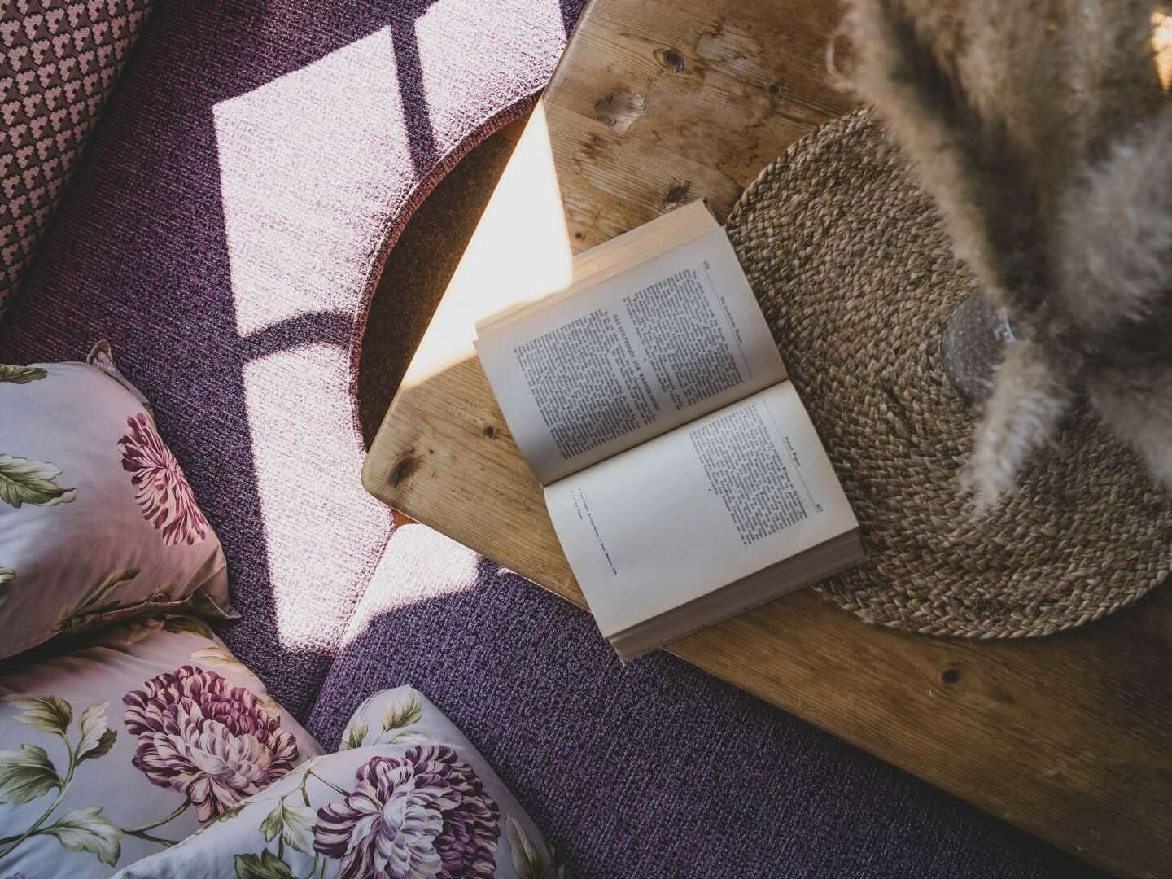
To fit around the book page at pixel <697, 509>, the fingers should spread 10.6 cm.
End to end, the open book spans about 25.8 cm.
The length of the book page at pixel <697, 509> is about 18.1 cm.
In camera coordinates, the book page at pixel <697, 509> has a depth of 65.4 cm.
